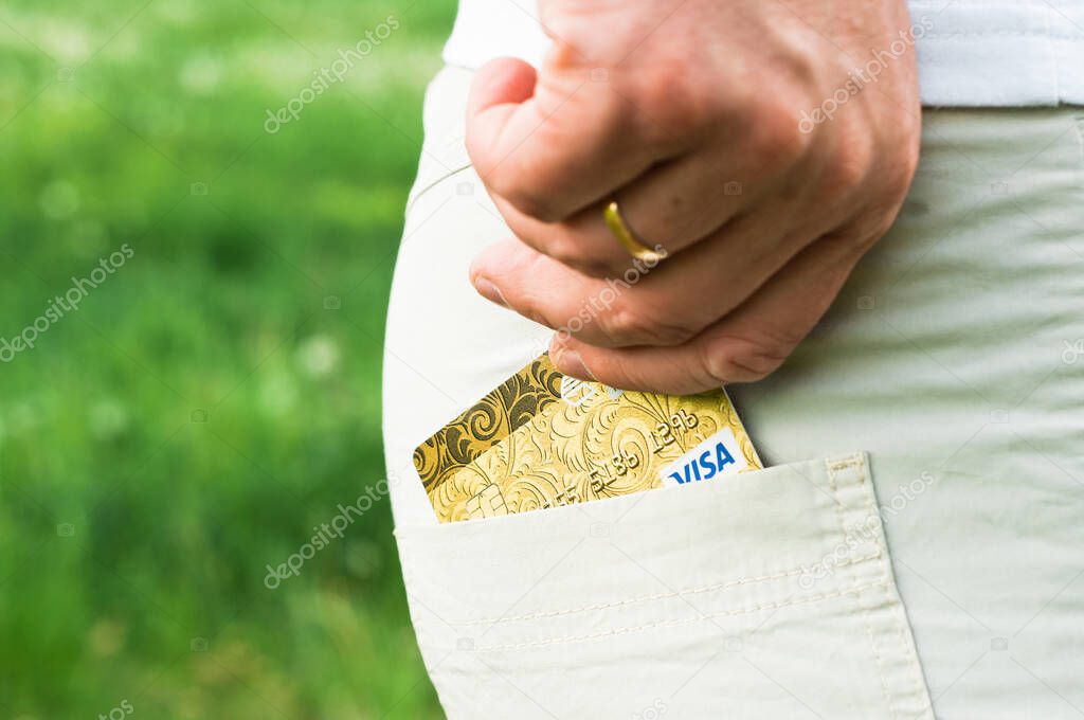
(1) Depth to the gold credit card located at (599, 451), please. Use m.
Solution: 0.455 meters
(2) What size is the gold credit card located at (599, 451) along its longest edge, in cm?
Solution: 8.4 centimeters
